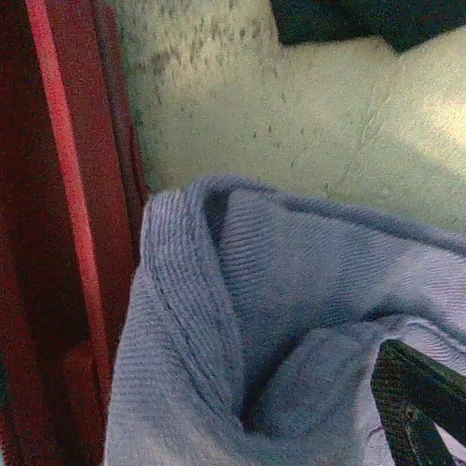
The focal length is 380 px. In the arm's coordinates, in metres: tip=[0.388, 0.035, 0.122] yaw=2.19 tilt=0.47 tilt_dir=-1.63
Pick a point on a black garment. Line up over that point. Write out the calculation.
Black garment: pixel (407, 23)
Spot straight below the gripper: (268, 253)
Gap right in the picture ≈ 0.052 m
Gap up in the picture ≈ 0.099 m
Picture right, in the arm's axes = (cos(yaw), sin(yaw)) = (cos(2.19), sin(2.19)) = (-0.580, 0.814)
Picture up, in the arm's axes = (-sin(yaw), cos(yaw)) = (-0.814, -0.580)
Move = gap right * picture right + gap up * picture up = 0.052 * (-0.580, 0.814) + 0.099 * (-0.814, -0.580) = (-0.111, -0.015) m
Goal = tip + move = (0.388, 0.035) + (-0.111, -0.015) = (0.277, 0.020) m
Distance to move = sqrt((-0.111)^2 + (-0.015)^2) = 0.112 m
Lined up before the move (within 0.02 m)? 0.112 >= 0.02, so no
